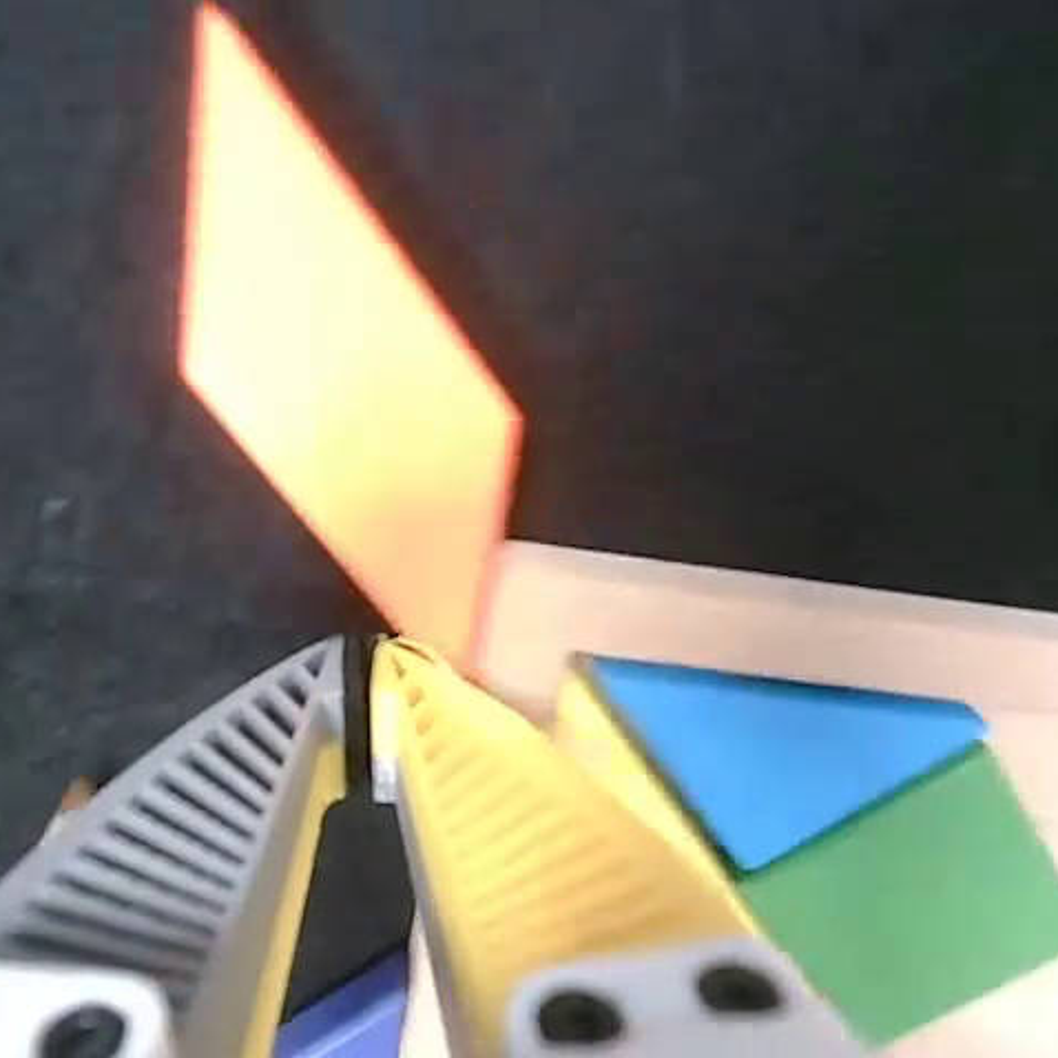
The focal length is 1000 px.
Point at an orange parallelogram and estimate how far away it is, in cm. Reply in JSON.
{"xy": [324, 350], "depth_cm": 10.4}
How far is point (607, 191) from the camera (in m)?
0.103
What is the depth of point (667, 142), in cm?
10.2
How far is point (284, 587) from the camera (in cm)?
11.8
